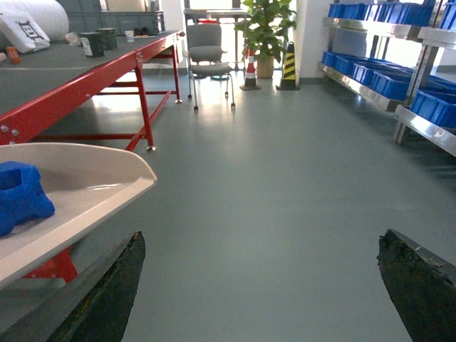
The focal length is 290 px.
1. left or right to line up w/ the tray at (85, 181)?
That's left.
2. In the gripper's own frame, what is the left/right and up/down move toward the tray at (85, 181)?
Shift 6.7 inches left and 3.4 inches down.
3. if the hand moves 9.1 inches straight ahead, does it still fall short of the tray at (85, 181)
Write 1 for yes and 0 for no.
0
